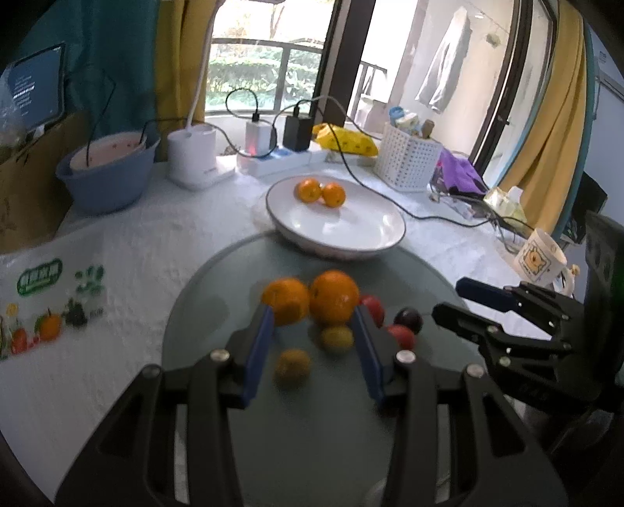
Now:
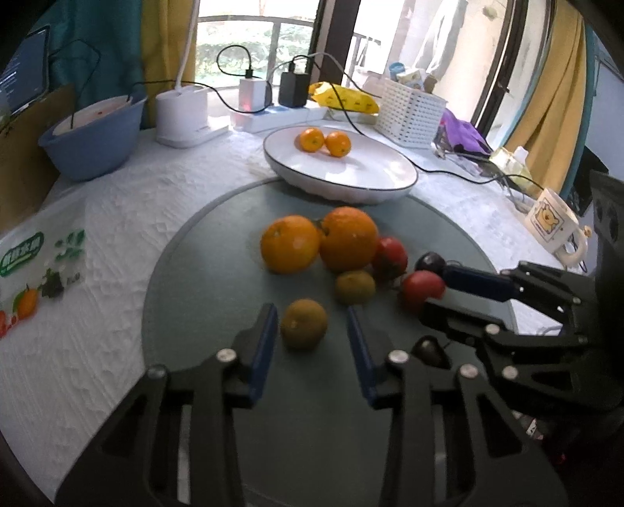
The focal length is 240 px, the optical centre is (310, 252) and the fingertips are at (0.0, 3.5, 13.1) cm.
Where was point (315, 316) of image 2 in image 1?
[303, 362]
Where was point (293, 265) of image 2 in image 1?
[286, 321]
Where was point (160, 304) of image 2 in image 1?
[176, 343]
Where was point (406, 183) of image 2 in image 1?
[392, 241]
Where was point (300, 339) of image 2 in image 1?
[290, 379]
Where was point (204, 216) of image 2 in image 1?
[213, 266]
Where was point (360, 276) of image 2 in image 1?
[341, 332]
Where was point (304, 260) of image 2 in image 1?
[295, 317]
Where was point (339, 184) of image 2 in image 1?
[331, 246]
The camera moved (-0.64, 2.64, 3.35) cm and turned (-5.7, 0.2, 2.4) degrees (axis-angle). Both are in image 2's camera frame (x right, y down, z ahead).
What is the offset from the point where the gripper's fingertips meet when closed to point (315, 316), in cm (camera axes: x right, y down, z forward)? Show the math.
Match in image 1: (303, 362)
Lens distortion: too large to triangulate
Depth ≈ 12.3 cm
Right of the camera = (x - centre x) × depth / focal length = (315 - 310) × 12.3 / 240 = 0.3 cm
Down from the camera = (y - centre y) × depth / focal length = (316 - 252) × 12.3 / 240 = 3.3 cm
Offset = (right, down, depth) - fingertips = (0.3, 3.3, 12.3) - (0.0, 3.5, 13.1) = (0.3, -0.2, -0.8) cm
Between the fingers? yes
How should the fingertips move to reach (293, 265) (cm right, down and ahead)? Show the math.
Match in image 1: (286, 321)
Lens distortion: too large to triangulate
Depth ≈ 14.5 cm
Right of the camera = (x - centre x) × depth / focal length = (293 - 310) × 14.5 / 240 = -1.0 cm
Down from the camera = (y - centre y) × depth / focal length = (265 - 252) × 14.5 / 240 = 0.8 cm
Offset = (right, down, depth) - fingertips = (-1.0, 0.8, 14.5) - (0.0, 3.5, 13.1) = (-1.0, -2.7, 1.4) cm
Between the fingers? no
